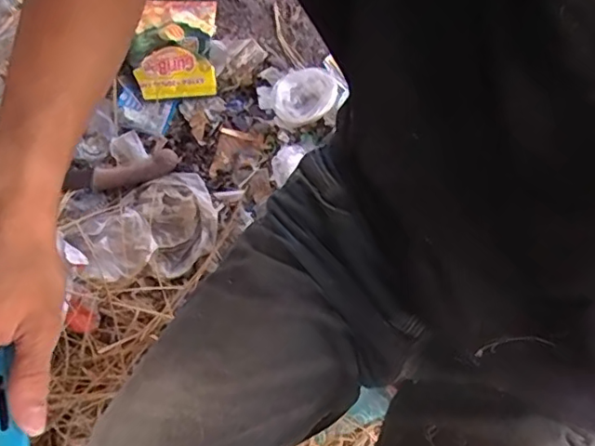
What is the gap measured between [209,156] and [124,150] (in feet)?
0.442

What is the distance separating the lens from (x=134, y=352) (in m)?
0.760

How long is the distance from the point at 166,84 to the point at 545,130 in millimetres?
687

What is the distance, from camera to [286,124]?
887mm

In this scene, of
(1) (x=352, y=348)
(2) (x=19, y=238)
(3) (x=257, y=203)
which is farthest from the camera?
(3) (x=257, y=203)

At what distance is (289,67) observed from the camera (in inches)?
36.69

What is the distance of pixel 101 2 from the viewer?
0.397m

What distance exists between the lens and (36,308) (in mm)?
344

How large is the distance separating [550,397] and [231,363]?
26.3cm

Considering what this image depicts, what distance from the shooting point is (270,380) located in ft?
1.608

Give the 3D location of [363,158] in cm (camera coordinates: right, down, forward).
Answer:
(5.1, -5.1, 43.5)

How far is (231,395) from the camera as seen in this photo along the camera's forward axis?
1.562 feet

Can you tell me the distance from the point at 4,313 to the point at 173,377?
183mm

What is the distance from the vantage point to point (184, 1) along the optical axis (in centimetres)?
93.4

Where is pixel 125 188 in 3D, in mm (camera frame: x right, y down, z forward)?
(-266, -54, 860)

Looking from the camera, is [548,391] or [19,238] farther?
[548,391]

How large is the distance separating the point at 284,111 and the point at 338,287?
0.462 metres

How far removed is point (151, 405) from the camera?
47.5 cm

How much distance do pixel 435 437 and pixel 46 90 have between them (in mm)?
406

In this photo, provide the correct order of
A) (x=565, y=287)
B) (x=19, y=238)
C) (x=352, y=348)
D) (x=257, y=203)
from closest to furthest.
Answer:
1. (x=19, y=238)
2. (x=565, y=287)
3. (x=352, y=348)
4. (x=257, y=203)

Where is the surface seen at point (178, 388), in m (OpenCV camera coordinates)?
(-0.102, 0.142, 0.476)

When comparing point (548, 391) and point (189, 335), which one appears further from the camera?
point (189, 335)
